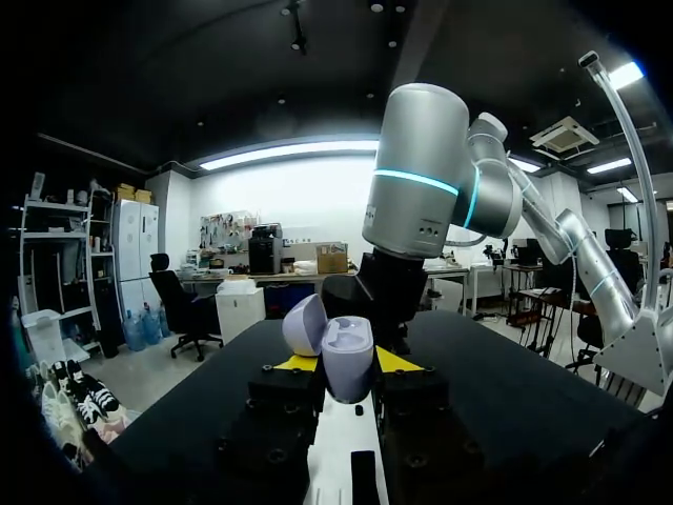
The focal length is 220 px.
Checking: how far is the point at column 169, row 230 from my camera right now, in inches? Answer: 102.7in
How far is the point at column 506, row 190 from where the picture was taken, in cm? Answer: 22.4cm
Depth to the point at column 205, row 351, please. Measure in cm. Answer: 188.6cm
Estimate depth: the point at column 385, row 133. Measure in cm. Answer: 20.3cm
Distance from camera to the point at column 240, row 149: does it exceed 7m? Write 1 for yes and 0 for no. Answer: 0
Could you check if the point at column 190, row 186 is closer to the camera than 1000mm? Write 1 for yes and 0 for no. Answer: 0
